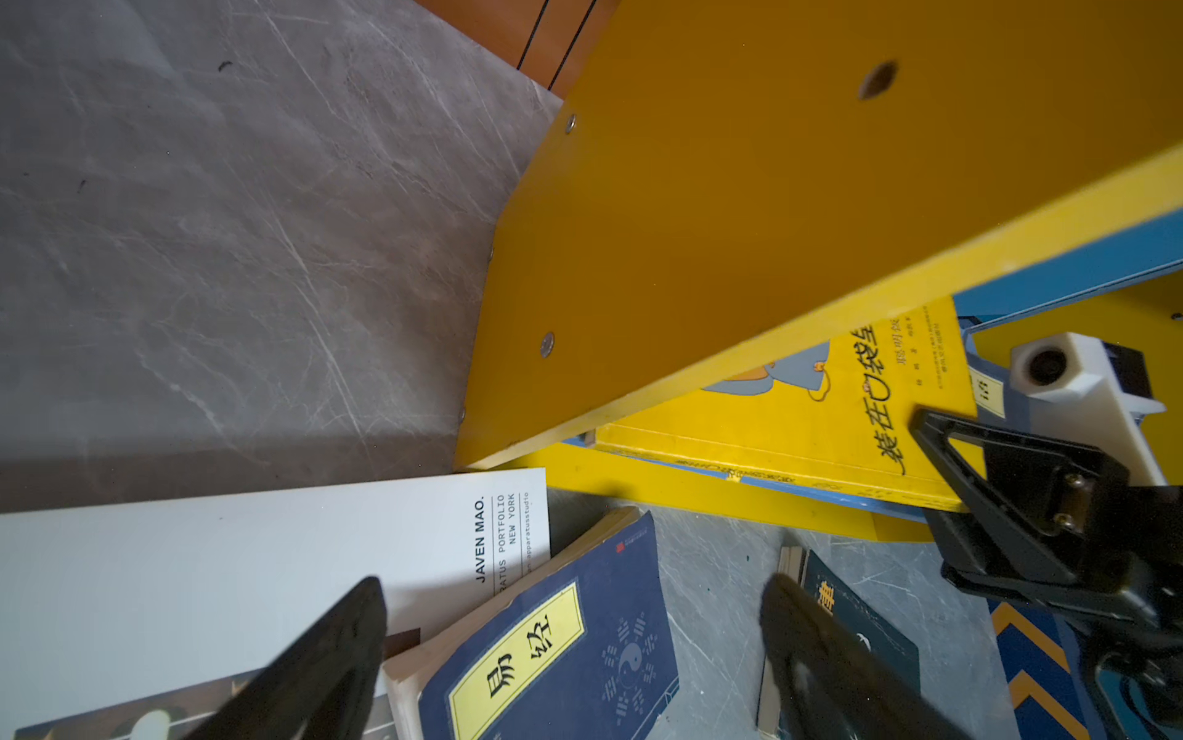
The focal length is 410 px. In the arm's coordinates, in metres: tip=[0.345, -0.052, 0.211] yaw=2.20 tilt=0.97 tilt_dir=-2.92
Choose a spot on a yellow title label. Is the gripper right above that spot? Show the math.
Yellow title label: at (548, 630)
Spot straight below the gripper: (420, 574)
Gap right in the picture ≈ 0.073 m
Gap up in the picture ≈ -0.029 m
Picture right, in the arm's axes = (cos(yaw), sin(yaw)) = (cos(2.20), sin(2.20)) = (-0.589, 0.808)
Picture up, in the arm's axes = (-sin(yaw), cos(yaw)) = (-0.808, -0.589)
Move = gap right * picture right + gap up * picture up = 0.073 * (-0.589, 0.808) + (-0.029) * (-0.808, -0.589) = (-0.020, 0.076) m
Goal = tip + move = (0.345, -0.052) + (-0.020, 0.076) = (0.325, 0.024) m
Distance to move = sqrt((-0.020)^2 + 0.076^2) = 0.079 m
Lined up (within 0.02 m)? 0.079 >= 0.02, so no
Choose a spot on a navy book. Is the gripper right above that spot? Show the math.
Navy book: at (569, 666)
Spot straight below the gripper: (420, 574)
Gap right in the picture ≈ 0.089 m
Gap up in the picture ≈ -0.049 m
Picture right, in the arm's axes = (cos(yaw), sin(yaw)) = (cos(2.20), sin(2.20)) = (-0.589, 0.808)
Picture up, in the arm's axes = (-sin(yaw), cos(yaw)) = (-0.808, -0.589)
Move = gap right * picture right + gap up * picture up = 0.089 * (-0.589, 0.808) + (-0.049) * (-0.808, -0.589) = (-0.013, 0.101) m
Goal = tip + move = (0.345, -0.052) + (-0.013, 0.101) = (0.332, 0.049) m
Distance to move = sqrt((-0.013)^2 + 0.101^2) = 0.102 m
Lined up (within 0.02 m)? 0.102 >= 0.02, so no
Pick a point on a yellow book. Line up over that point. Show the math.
Yellow book: at (803, 422)
Spot straight below the gripper: (420, 574)
Gap right in the picture ≈ 0.136 m
Gap up in the picture ≈ 0.062 m
Picture right, in the arm's axes = (cos(yaw), sin(yaw)) = (cos(2.20), sin(2.20)) = (-0.589, 0.808)
Picture up, in the arm's axes = (-sin(yaw), cos(yaw)) = (-0.808, -0.589)
Move = gap right * picture right + gap up * picture up = 0.136 * (-0.589, 0.808) + 0.062 * (-0.808, -0.589) = (-0.130, 0.073) m
Goal = tip + move = (0.345, -0.052) + (-0.130, 0.073) = (0.215, 0.021) m
Distance to move = sqrt((-0.130)^2 + 0.073^2) = 0.149 m
Lined up before moving (within 0.02 m)? 0.149 >= 0.02, so no
